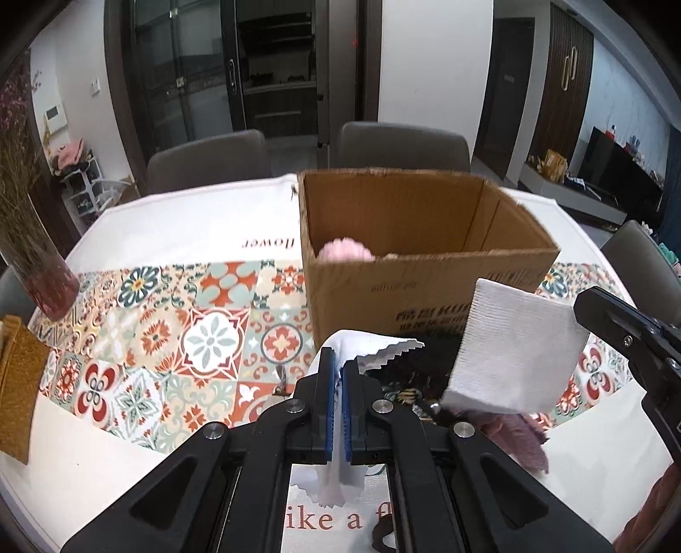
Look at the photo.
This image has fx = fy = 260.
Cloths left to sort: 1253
Find out if the surface at 274,156 is farther than 400 centimeters from the camera
Return a boolean.
=> false
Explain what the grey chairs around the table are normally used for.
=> They are normally used for sitting on at the table.
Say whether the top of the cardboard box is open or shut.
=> The top of the cardboard box is open.
Tell which is farther away: the thin white cloth at 377,346 or the tiled runner at 170,332.
=> the tiled runner
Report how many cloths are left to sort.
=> 1253 cloths
How far is it from the open cardboard box at 425,289 over to the thin white cloth at 377,346?
=> 8.9 centimeters
which one closer to camera, the mauve towel at 523,438 or the surface at 322,95?
=> the mauve towel at 523,438
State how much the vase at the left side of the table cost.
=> The photo doesn't show what the vase cost, so I can't tell.
